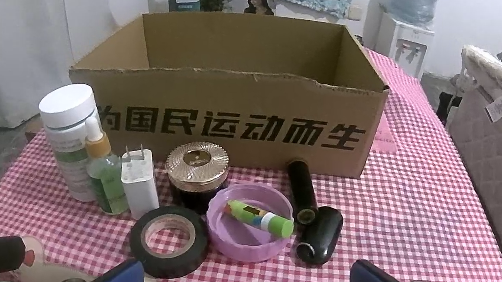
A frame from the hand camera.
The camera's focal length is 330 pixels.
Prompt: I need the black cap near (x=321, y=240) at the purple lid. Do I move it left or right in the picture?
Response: left

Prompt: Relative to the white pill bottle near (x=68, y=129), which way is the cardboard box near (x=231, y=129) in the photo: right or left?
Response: right

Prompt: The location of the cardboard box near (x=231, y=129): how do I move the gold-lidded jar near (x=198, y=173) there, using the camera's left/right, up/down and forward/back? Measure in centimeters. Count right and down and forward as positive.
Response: [2.8, -4.5, 3.8]

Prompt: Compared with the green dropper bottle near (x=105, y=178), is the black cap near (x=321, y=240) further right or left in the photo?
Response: right

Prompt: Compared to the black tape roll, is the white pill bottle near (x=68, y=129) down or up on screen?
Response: up

